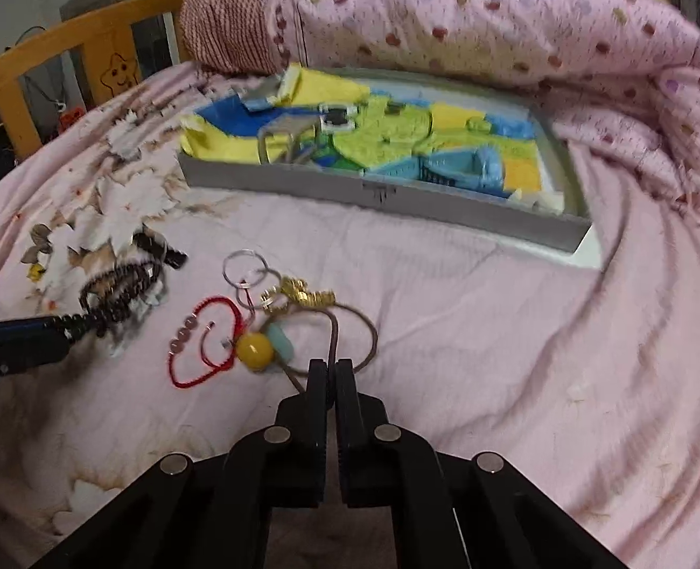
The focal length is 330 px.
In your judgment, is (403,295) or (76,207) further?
(76,207)

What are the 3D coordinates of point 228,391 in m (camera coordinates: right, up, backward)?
(-0.061, -0.054, -0.153)

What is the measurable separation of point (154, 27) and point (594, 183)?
75.05 inches

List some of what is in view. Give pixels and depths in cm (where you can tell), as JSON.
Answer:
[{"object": "brown cord necklace", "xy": [360, 323]}, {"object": "grey band", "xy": [285, 137]}, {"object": "grey tray", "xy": [387, 194], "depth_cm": 22.5}, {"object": "yellow bead", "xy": [255, 351], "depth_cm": 15.5}, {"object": "blue watch", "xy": [462, 169]}, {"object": "red string bracelet", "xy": [203, 341]}]

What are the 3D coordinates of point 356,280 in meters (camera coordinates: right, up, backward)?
(0.004, 0.003, -0.198)

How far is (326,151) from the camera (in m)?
0.298

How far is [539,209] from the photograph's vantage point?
19.7cm

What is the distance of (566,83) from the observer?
1.032ft

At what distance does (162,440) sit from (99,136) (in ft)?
1.515

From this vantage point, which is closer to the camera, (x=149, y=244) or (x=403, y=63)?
(x=149, y=244)

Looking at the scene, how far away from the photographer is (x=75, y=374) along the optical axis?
0.144 m

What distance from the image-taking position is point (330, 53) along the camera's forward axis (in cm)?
36.8

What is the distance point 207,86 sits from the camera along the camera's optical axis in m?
0.450

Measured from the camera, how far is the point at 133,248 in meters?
0.216

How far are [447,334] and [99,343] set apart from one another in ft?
0.686

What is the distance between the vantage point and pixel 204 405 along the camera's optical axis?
14.8 cm

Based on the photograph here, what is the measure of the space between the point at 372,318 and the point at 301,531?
115 millimetres

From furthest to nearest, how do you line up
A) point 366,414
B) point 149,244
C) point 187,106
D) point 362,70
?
point 187,106 → point 362,70 → point 149,244 → point 366,414
